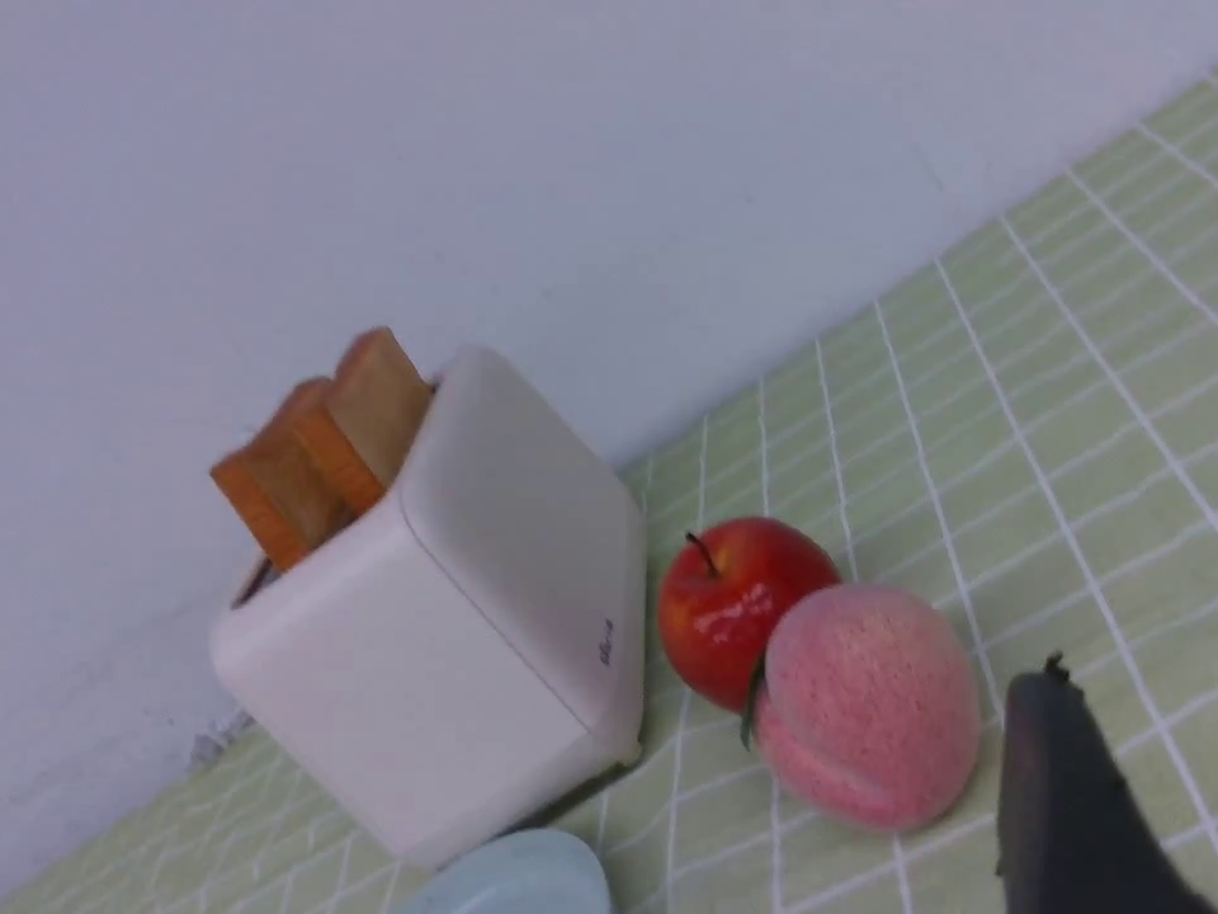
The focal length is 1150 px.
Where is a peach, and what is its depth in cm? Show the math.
Position in the image: (865, 706)
Edges: (850, 823), (891, 589)
Size in the image = √((891 - 850)² + (823 - 589)²) = 238 px
Real size ≈ 7.7 cm
Distance from the camera = focal length × real size / size in the image = 1150 × 7.7 / 238 = 37.2 cm
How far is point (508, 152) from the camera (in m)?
0.755
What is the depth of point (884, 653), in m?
0.371
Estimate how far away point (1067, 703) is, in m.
0.103
